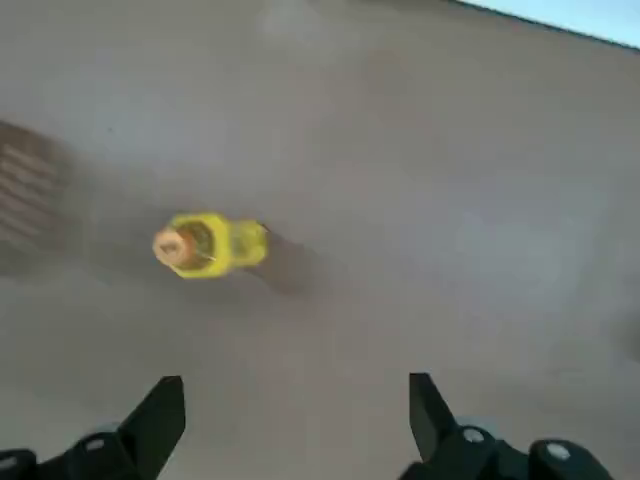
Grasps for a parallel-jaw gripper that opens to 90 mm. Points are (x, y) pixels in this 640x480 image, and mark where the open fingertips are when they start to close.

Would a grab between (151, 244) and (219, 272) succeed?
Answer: Yes

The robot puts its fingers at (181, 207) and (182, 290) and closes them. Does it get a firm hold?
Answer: Yes

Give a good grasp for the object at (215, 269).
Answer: [[175, 205], [195, 290]]

